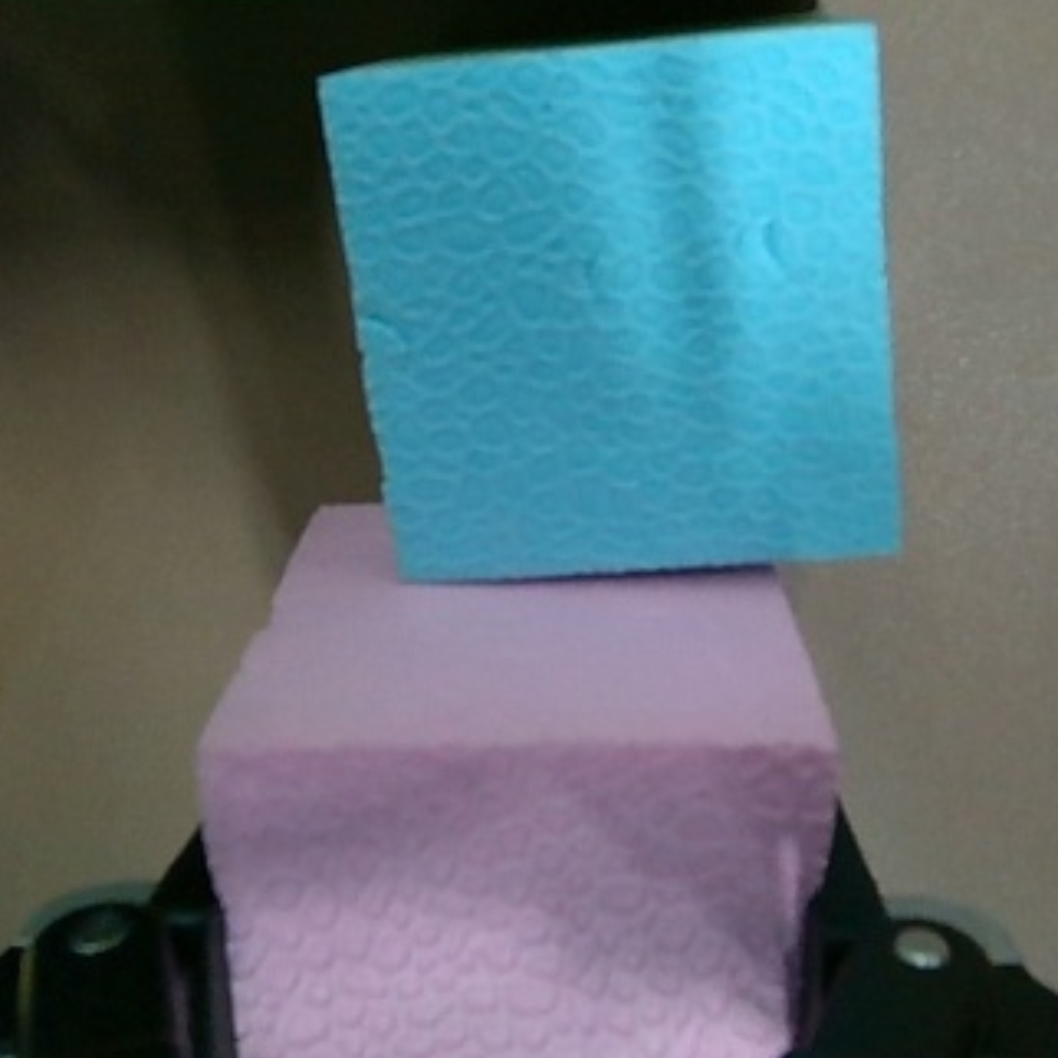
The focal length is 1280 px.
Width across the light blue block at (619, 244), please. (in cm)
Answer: My estimate is 5.9 cm.
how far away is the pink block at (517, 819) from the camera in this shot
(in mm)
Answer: 120 mm from the camera.
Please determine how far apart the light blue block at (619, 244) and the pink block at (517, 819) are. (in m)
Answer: Estimated: 0.060 m.
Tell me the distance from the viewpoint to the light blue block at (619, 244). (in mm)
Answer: It's roughly 139 mm from the lens.
